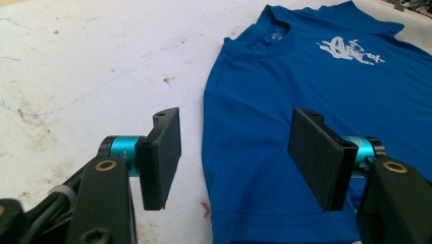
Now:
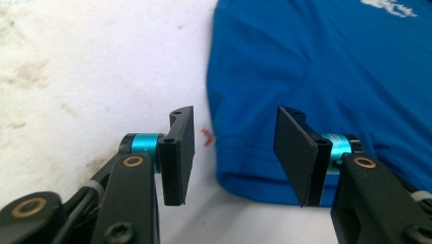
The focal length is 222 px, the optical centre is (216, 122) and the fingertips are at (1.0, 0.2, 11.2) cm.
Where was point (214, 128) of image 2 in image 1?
[211, 200]
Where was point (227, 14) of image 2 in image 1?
[214, 94]
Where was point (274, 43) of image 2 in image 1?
[257, 112]
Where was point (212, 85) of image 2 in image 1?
[206, 162]
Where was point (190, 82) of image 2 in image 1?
[187, 158]
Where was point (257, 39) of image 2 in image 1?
[241, 111]
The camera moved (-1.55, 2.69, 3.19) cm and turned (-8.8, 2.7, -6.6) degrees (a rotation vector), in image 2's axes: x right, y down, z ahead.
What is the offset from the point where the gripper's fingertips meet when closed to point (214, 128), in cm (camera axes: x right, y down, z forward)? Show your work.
Same point in image 1: (211, 200)
Lens distortion: small
Without the rotation = (211, 200) rotated by (8.8, -2.7, 6.6) degrees = (194, 162)
Shift in y = 162 − 128 = 34 px
Pixels from centre = 162 − 122 = 40 px
Depth = (focal length × move down − pixels from centre × move ahead) ÷ shift = (222 × 2.69 − 40 × 3.19) ÷ 34 = (597.18 − 127.6) ÷ 34 = 469.58 ÷ 34 = 13.8 cm
Right of the camera = (x − centre x) × depth ÷ focal length = (214 − 216) × 13.8 ÷ 222 = -0.1 cm
Down from the camera = (y − centre y) × depth ÷ focal length = (128 − 122) × 13.8 ÷ 222 = 0.4 cm
Offset = (right, down, depth) − fingertips = (-0.1, 0.4, 13.8) − (1.0, 0.2, 11.2) = (-1.1, 0.2, 2.6) cm
Would the fingertips close on that exact spot? no
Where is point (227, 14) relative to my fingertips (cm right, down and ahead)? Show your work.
Same point in image 1: (214, 94)
Lens distortion: small
Without the rotation = (214, 94) rotated by (8.8, -2.7, 6.6) degrees = (209, 58)
Shift in y = 58 − 14 = 44 px
Pixels from centre = 58 − 122 = -64 px
Depth = (focal length × move down − pixels from centre × move ahead) ÷ shift = (222 × 2.69 − (-64) × 3.19) ÷ 44 = (597.18 − (-204.16)) ÷ 44 = 801.34 ÷ 44 = 18.2 cm
Right of the camera = (x − centre x) × depth ÷ focal length = (227 − 216) × 18.2 ÷ 222 = 0.9 cm
Down from the camera = (y − centre y) × depth ÷ focal length = (14 − 122) × 18.2 ÷ 222 = -8.9 cm
Offset = (right, down, depth) − fingertips = (0.9, -8.9, 18.2) − (1.0, 0.2, 11.2) = (-0.1, -9.1, 7.0) cm
Would the fingertips close on that exact spot? no
